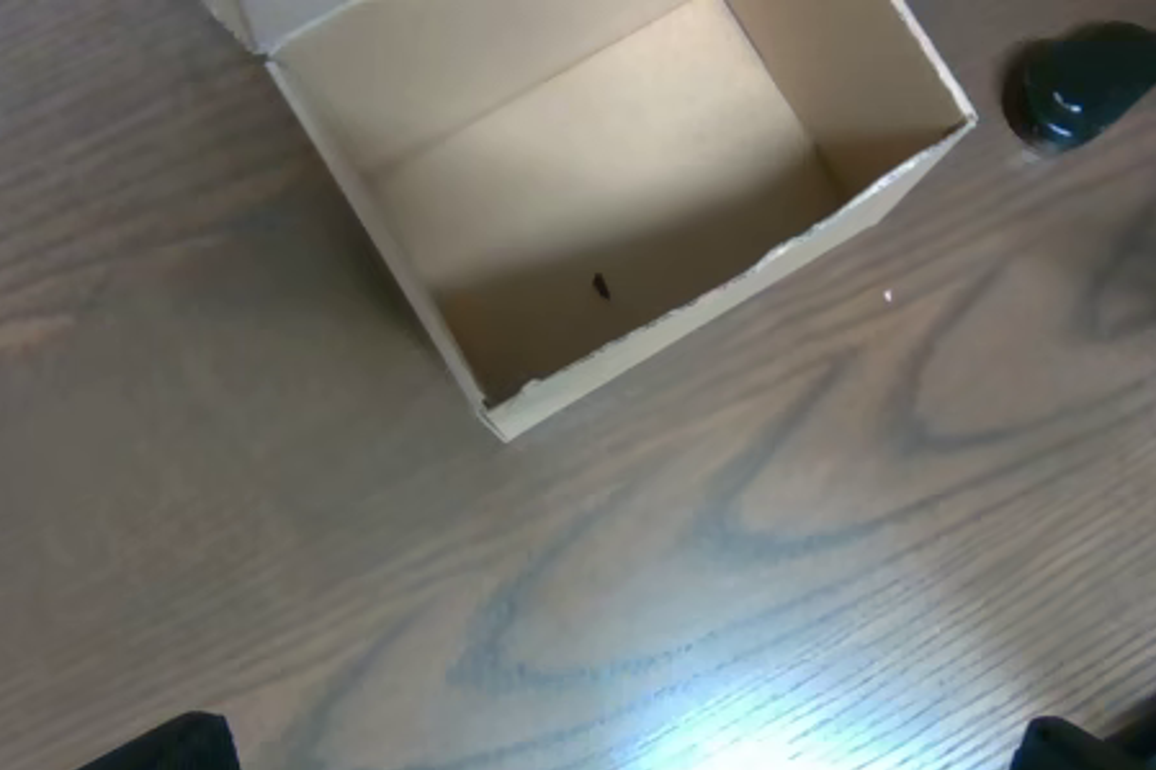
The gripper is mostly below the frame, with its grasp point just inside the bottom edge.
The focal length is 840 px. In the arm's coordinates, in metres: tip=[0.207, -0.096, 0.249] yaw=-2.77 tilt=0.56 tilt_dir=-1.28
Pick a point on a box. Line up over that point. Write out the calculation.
Box: pixel (606, 155)
Going straight down, the gripper lands at: (582, 604)
Offset right in the image ≈ 0.009 m
Offset up in the image ≈ 0.196 m
Image right, in the arm's axes = (cos(yaw), sin(yaw)) = (cos(-2.77), sin(-2.77)) = (-0.932, -0.363)
Image up, in the arm's axes = (-sin(yaw), cos(yaw)) = (0.363, -0.932)
Move = offset right * image right + offset up * image up = 0.009 * (-0.932, -0.363) + 0.196 * (0.363, -0.932) = (0.063, -0.186) m
Goal = tip + move = (0.207, -0.096) + (0.063, -0.186) = (0.270, -0.282) m
Length of the move = sqrt(0.063^2 + (-0.186)^2) = 0.196 m
Already lined up (within 0.02 m)? 0.196 >= 0.02, so no
